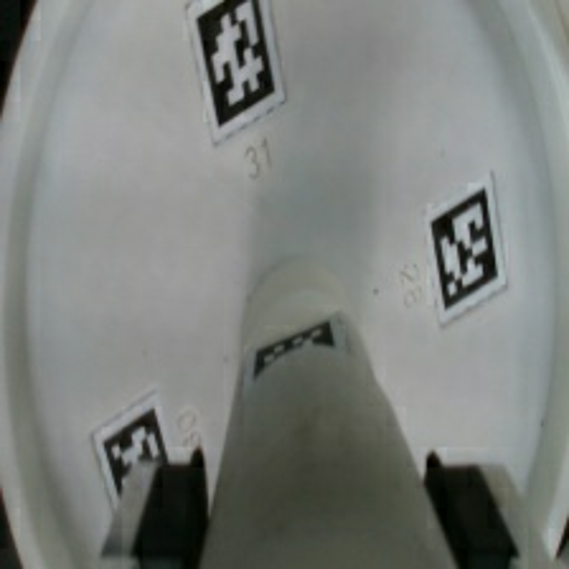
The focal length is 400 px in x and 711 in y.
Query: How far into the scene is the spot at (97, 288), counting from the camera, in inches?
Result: 5.5 inches
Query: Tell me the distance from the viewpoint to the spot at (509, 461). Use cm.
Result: 15.5 centimetres
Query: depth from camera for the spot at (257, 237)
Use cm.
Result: 13.9 centimetres
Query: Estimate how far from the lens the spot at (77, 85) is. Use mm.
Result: 130 millimetres
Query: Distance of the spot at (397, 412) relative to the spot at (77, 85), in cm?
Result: 12.8 centimetres
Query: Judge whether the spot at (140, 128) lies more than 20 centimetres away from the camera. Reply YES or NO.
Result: NO
